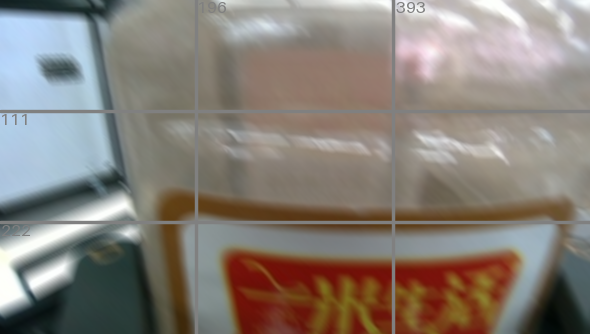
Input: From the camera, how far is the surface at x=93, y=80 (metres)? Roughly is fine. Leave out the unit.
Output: 1.6
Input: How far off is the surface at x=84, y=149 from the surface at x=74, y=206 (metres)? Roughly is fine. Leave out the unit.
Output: 0.3
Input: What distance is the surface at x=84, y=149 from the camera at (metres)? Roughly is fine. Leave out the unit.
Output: 1.7
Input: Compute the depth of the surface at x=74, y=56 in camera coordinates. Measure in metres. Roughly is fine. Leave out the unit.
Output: 1.5
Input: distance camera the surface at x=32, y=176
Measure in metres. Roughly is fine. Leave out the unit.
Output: 1.5
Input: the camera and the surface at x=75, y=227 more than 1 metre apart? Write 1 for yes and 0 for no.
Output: 0
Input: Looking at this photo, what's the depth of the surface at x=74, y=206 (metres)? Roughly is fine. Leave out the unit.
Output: 1.6
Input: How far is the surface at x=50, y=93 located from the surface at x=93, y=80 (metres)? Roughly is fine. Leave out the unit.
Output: 0.2
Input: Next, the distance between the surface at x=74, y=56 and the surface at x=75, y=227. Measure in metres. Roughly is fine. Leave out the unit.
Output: 1.4
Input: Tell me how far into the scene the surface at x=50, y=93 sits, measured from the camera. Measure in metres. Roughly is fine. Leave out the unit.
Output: 1.5
